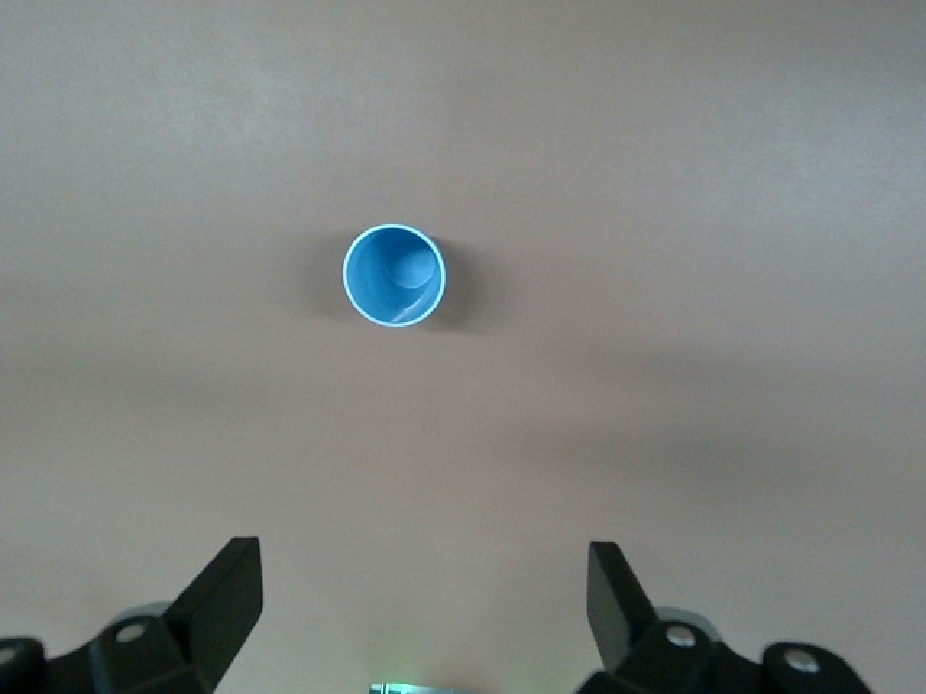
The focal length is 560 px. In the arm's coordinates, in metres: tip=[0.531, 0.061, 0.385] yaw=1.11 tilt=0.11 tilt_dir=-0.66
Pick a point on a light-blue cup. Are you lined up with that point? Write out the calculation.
Light-blue cup: pixel (394, 266)
Going straight down, the gripper lands at: (460, 321)
Offset right in the image ≈ -0.061 m
Offset up in the image ≈ 0.053 m
Image right, in the arm's axes = (cos(yaw), sin(yaw)) = (cos(1.11), sin(1.11)) = (0.445, 0.896)
Image up, in the arm's axes = (-sin(yaw), cos(yaw)) = (-0.896, 0.445)
Move = offset right × image right + offset up × image up = -0.061 × (0.445, 0.896) + 0.053 × (-0.896, 0.445) = (-0.075, -0.031) m
Target = tip + move = (0.531, 0.061) + (-0.075, -0.031) = (0.456, 0.030) m
Distance to move = √((-0.075)² + (-0.031)²) = 0.081 m
Lined up (within 0.02 m)? 0.081 ≥ 0.02, so no
